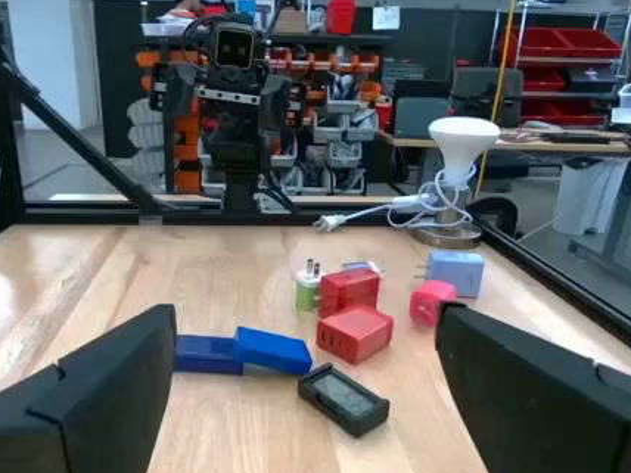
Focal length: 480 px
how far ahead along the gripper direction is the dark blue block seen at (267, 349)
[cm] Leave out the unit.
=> 23.2
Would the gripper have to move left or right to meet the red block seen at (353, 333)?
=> right
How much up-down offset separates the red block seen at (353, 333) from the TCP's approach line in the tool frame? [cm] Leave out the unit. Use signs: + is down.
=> +16.0
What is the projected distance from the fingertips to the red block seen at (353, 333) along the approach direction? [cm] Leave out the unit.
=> 25.8
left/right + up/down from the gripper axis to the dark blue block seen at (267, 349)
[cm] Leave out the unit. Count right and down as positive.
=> -0.3, +15.9
